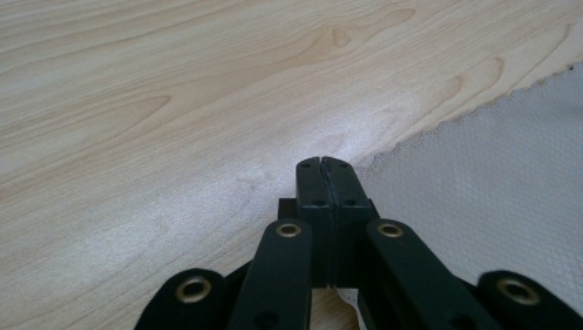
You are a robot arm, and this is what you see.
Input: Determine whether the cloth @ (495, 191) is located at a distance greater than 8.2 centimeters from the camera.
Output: yes
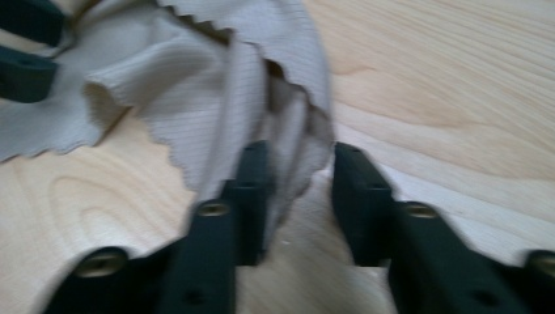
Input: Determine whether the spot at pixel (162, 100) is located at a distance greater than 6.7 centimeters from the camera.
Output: yes
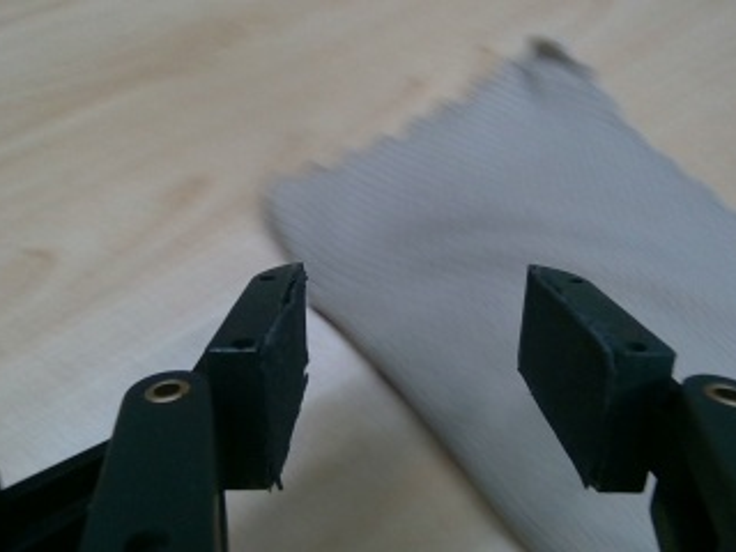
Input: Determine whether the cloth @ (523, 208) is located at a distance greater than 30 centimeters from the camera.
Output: no
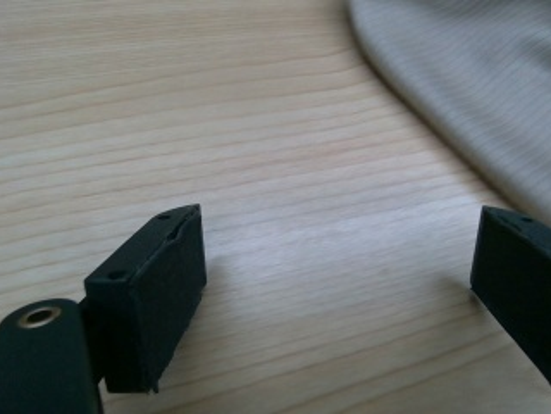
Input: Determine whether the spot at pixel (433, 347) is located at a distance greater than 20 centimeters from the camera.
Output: no
